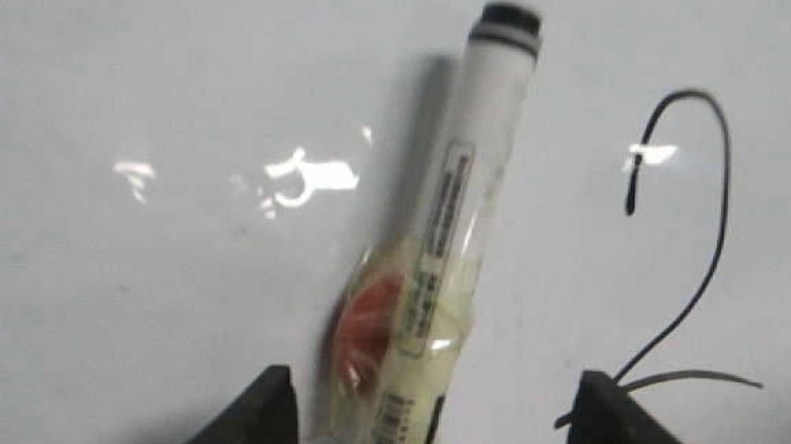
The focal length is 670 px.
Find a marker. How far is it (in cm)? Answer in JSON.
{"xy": [470, 155], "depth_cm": 14.0}
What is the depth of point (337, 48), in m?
0.144
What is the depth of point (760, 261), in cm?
22.7
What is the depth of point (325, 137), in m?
0.147
